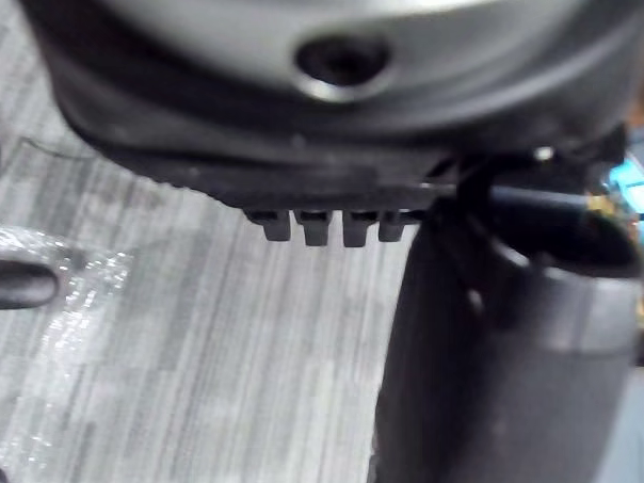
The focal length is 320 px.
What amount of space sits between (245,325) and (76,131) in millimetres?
659

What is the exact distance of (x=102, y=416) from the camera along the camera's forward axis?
53.0cm

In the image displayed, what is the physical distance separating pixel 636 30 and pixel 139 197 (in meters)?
0.678

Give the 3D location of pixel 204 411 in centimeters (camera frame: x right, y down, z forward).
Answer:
(-22.9, 33.1, 61.2)

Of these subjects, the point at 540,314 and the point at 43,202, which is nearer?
the point at 540,314

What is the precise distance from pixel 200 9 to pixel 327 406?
2.747 feet

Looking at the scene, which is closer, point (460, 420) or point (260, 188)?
point (460, 420)

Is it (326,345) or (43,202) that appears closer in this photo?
(43,202)

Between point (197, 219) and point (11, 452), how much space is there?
18.14 inches

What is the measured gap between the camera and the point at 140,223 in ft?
1.951

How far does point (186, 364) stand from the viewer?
604 mm

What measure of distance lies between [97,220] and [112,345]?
217 millimetres

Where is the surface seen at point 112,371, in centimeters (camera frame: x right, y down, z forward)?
(-35.6, 22.2, 54.4)

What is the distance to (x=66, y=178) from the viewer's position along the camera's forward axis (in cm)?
55.5

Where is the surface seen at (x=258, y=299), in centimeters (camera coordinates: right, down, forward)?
(-13.7, 12.6, 69.1)

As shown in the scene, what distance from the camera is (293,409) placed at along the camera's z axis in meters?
0.710

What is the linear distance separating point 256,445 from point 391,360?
2.415ft

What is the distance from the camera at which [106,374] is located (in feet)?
1.767

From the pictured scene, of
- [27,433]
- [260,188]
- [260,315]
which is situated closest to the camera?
[260,188]

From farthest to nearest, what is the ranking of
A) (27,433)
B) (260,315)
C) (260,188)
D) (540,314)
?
1. (260,315)
2. (27,433)
3. (260,188)
4. (540,314)

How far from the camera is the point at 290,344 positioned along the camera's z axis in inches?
28.38

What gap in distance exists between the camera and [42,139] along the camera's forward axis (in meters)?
0.551

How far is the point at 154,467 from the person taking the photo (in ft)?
1.835
